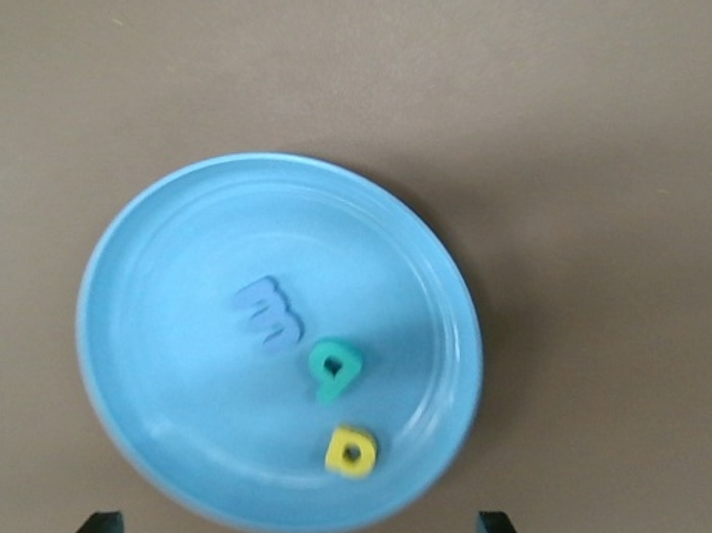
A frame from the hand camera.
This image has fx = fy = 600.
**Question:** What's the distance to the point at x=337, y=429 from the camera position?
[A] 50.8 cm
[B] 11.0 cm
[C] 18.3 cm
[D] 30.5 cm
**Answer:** [D] 30.5 cm

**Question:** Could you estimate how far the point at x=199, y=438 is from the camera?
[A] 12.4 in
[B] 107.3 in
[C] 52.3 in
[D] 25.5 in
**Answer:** [A] 12.4 in

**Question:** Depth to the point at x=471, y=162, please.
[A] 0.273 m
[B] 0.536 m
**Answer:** [A] 0.273 m

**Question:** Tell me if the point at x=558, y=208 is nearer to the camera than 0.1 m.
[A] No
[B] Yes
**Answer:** [A] No

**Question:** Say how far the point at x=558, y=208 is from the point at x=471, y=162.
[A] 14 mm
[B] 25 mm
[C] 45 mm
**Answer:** [C] 45 mm

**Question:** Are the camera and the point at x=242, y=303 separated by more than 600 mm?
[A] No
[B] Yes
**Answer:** [A] No

